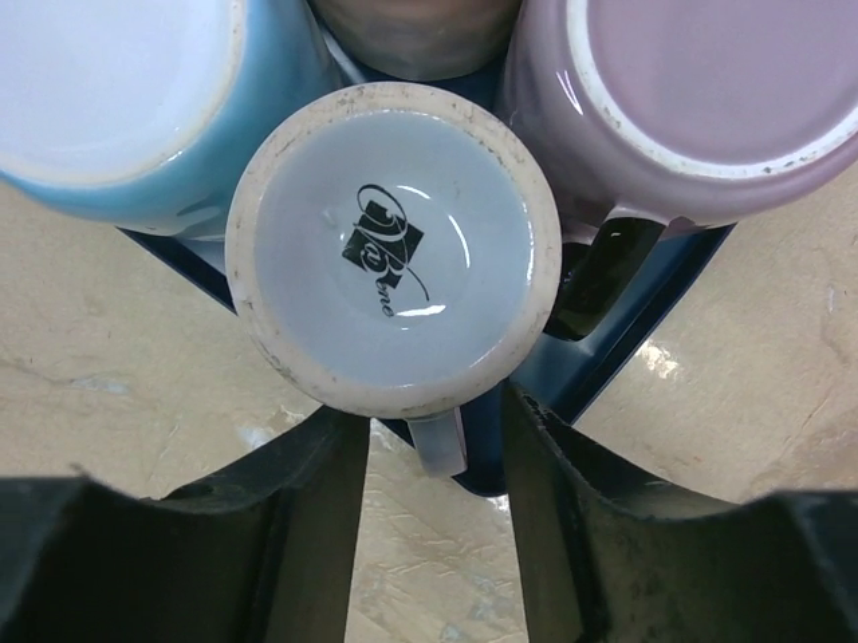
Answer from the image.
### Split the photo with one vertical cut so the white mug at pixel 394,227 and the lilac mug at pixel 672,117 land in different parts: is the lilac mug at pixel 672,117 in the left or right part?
right

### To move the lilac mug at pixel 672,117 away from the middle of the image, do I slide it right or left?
right

